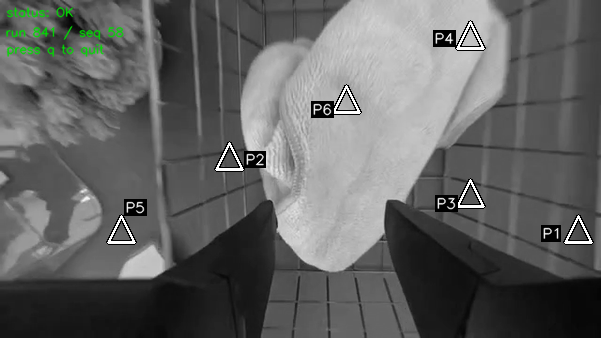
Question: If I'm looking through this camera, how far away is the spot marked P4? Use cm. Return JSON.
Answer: {"answer_cm": 16.4}

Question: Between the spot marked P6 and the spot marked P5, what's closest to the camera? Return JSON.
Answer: {"answer": "spot marked P6"}

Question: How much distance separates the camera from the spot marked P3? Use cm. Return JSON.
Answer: {"answer_cm": 26.0}

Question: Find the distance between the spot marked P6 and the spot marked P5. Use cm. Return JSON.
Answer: {"answer_cm": 25.0}

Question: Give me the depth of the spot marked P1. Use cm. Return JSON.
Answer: {"answer_cm": 26.0}

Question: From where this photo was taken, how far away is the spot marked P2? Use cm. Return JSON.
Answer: {"answer_cm": 27.3}

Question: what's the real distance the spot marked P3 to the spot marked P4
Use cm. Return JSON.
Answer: {"answer_cm": 14.4}

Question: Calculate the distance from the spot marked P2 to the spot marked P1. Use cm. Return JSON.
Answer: {"answer_cm": 30.9}

